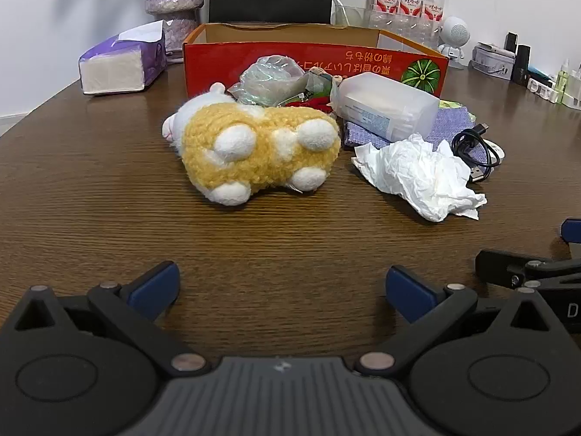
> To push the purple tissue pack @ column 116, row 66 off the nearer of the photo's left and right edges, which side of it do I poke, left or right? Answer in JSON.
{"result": "right"}
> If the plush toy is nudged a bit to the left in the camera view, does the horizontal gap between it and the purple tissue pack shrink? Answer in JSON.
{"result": "yes"}
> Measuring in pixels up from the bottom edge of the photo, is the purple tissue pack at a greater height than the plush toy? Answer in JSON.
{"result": "yes"}
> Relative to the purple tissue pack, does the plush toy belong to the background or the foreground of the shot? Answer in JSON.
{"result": "the foreground"}
